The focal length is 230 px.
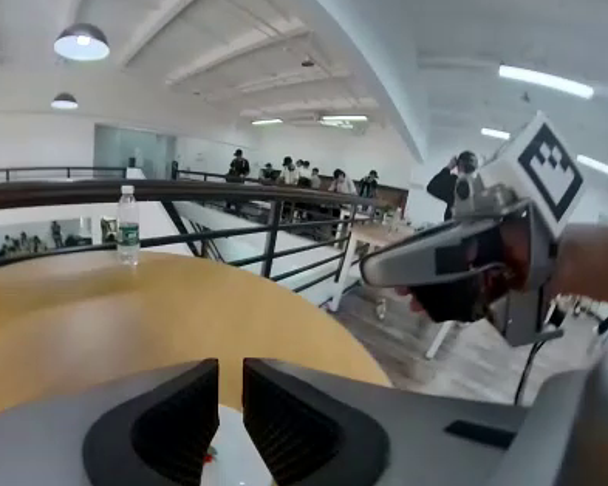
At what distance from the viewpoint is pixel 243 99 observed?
595.1 cm

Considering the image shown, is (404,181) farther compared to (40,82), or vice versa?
(404,181)

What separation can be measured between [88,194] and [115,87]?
635.1cm

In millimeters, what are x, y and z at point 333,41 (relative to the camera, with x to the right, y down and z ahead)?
(325, -1508, 1510)

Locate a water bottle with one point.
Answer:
(127, 226)

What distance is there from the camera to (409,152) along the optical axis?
20.307 feet

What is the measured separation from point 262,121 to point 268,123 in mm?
187

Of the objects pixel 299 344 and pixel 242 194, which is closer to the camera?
pixel 299 344

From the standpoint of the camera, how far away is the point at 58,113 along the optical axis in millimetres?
3031

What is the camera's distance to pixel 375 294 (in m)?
2.910

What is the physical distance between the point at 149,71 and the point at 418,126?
6.380 m

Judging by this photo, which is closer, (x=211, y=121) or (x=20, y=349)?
(x=20, y=349)

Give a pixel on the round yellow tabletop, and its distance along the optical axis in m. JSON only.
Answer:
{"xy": [25, 345], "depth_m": 0.179}

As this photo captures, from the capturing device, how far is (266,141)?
261.66 inches

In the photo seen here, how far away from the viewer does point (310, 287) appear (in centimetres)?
205.1

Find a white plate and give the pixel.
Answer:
[240,482]

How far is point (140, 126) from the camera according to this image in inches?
188.83

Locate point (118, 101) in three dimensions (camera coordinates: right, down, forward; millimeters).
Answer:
(-4400, -3741, 4084)

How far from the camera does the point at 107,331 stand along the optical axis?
0.973 ft

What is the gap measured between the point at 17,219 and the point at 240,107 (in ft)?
21.711
